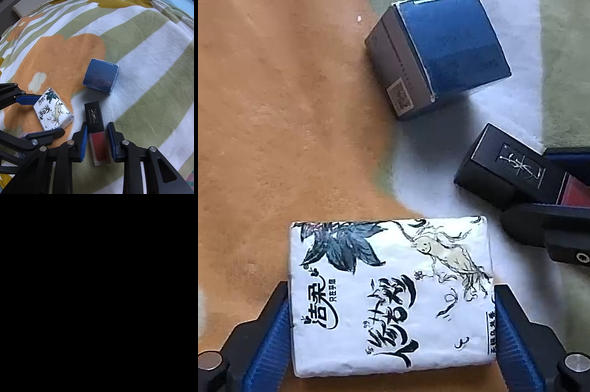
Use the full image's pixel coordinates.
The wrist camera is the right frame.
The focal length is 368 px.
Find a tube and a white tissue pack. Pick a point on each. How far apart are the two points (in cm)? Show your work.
Tube: at (506, 170), depth: about 12.3 cm
White tissue pack: at (392, 295), depth: about 10.4 cm
Gap in the image plane: about 5.5 cm
Depth gap = 12.3 - 10.4 = 1.9 cm
Distance = sqrt(gap in the image plane^2 + depth gap^2) = sqrt(5.5^2 + 1.9^2) = 5.8 cm
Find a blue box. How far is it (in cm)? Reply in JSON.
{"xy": [437, 53], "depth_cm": 11.2}
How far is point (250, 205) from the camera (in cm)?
11.8
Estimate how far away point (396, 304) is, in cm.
10.3
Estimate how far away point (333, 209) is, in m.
0.125
